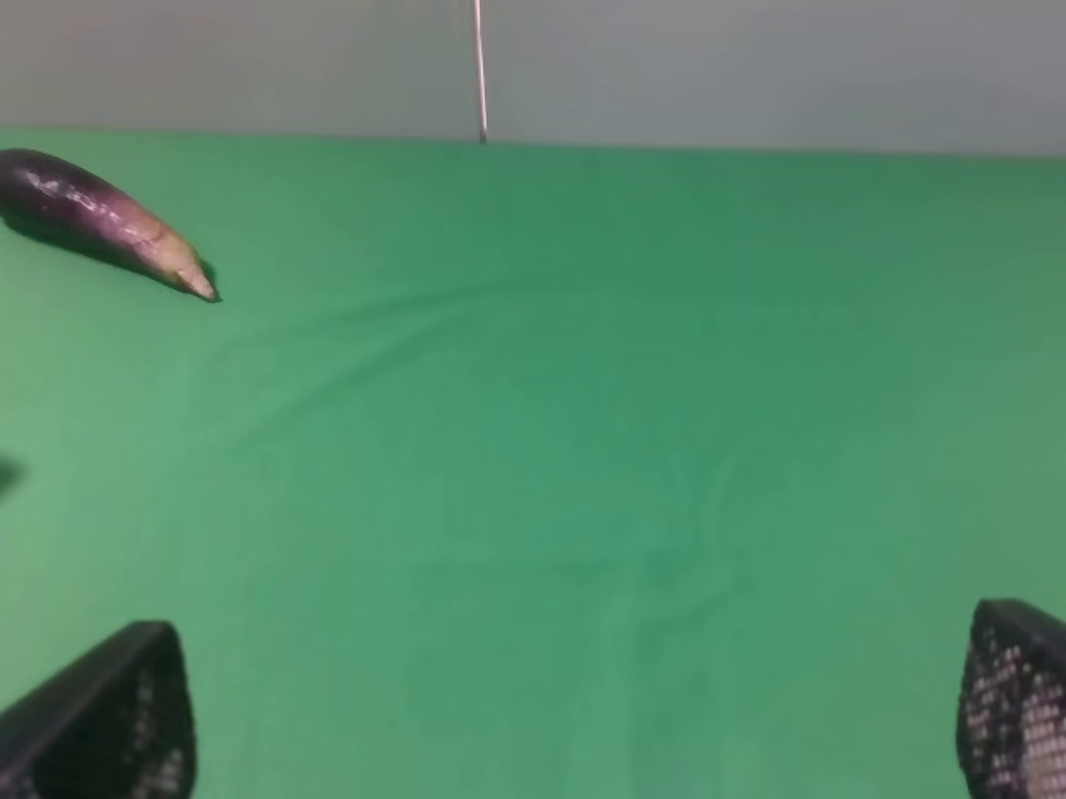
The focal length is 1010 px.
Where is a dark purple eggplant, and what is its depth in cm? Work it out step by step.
Pixel: (54, 200)
Edge pixels: (99, 251), (121, 191)
Size in pixels = sqrt((121 - 99)^2 + (251 - 191)^2) = 64 px
Physical size ≈ 3.7 cm
Depth = focal length * physical size / size in pixels = 1010 * 3.7 / 64 = 58.4 cm
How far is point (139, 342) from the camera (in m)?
0.539
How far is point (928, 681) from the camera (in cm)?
40.4
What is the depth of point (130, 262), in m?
0.570
